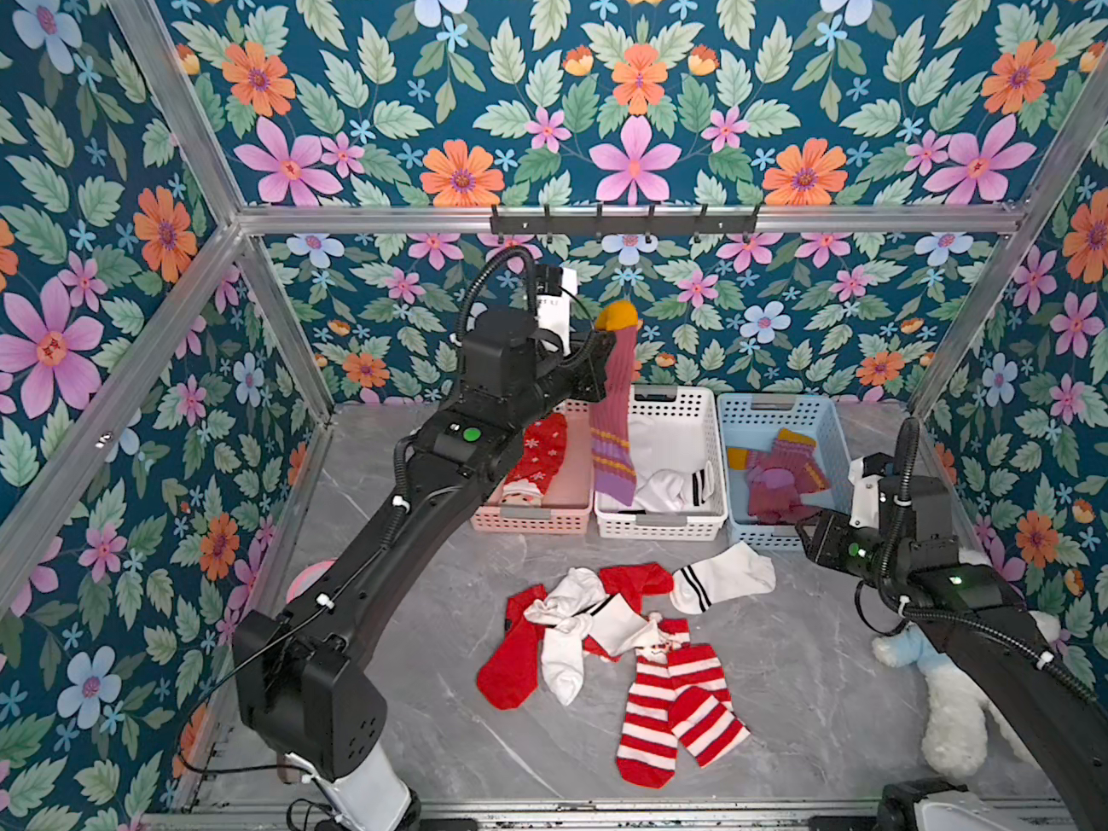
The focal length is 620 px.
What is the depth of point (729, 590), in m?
0.97
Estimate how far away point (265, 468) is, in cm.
108.5
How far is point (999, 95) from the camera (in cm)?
83.2
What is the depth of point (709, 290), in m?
1.07
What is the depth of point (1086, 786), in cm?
43.6
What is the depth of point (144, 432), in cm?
78.9
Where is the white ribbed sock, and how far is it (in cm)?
(578, 610), 92.2 cm
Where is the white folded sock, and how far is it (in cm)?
(739, 571), 99.1 cm
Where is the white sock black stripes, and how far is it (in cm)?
(702, 480), 107.7 cm
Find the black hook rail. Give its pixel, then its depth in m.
(649, 223), 0.931 m
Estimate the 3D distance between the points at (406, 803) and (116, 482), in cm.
51.4
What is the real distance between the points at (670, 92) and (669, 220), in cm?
17.2
